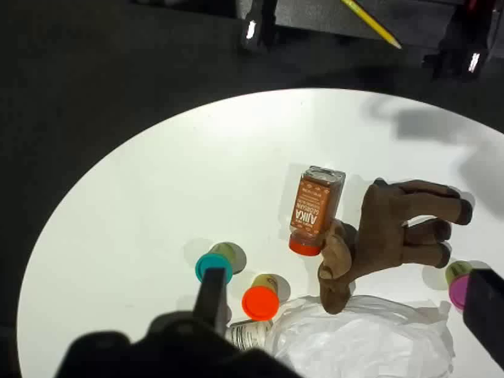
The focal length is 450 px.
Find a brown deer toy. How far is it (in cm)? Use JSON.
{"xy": [380, 229], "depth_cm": 54.7}
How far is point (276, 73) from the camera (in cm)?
130.6
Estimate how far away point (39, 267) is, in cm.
71.4
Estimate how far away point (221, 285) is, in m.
0.143
